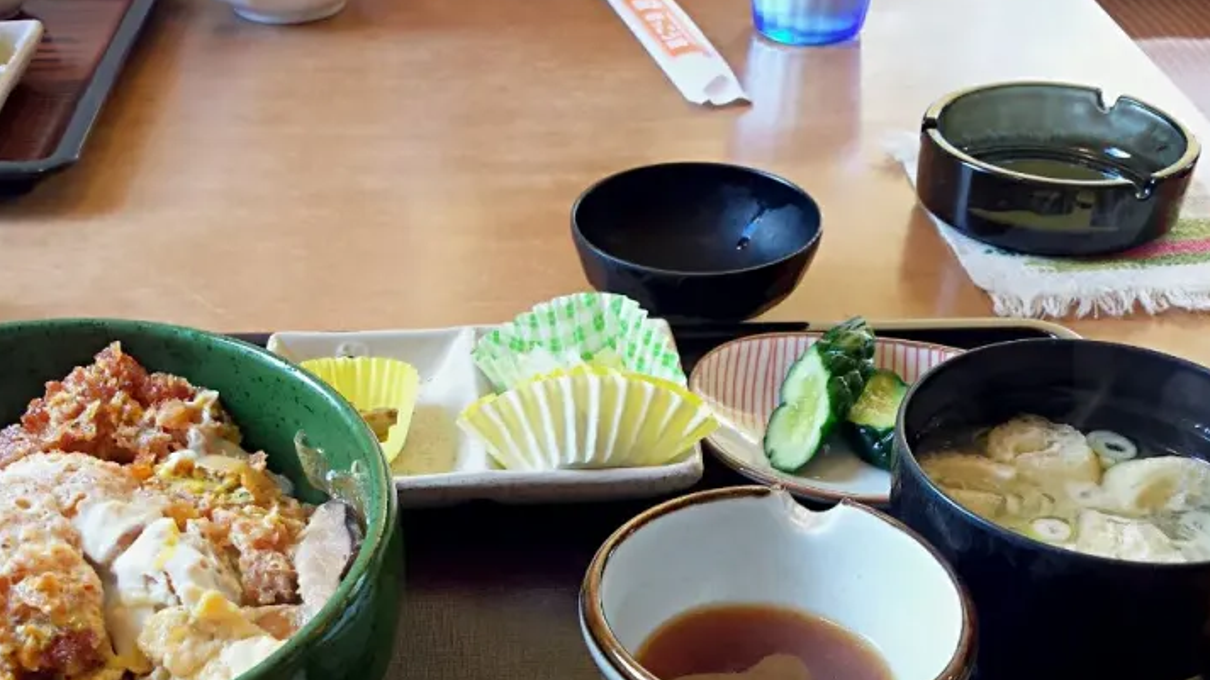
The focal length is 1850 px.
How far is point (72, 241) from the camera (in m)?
0.705
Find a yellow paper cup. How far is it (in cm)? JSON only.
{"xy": [588, 421], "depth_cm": 52.9}
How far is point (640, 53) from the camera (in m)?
0.849
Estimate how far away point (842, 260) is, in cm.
67.6
